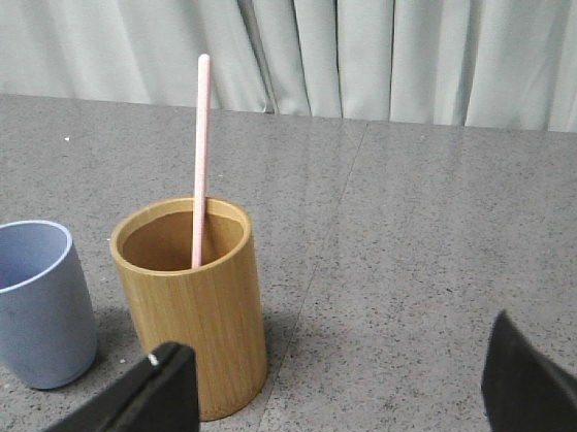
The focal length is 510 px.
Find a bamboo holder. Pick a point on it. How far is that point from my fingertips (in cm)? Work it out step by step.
Where the fingertips would meet: at (340, 374), depth: about 11.7 cm
Bamboo holder: at (204, 308), depth: about 29.2 cm
Forward = object depth - fingertip depth = 29.2 - 11.7 = 17.5 cm
Right of the fingertips: about -7.3 cm
Down from the fingertips: about 1.0 cm
Total distance = sqrt(forward^2 + right^2 + down^2) = sqrt(17.5^2 + (-7.3)^2 + 1.0^2) = 19.0 cm
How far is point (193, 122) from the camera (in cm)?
75.8
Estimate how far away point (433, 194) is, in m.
0.582
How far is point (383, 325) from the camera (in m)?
0.417
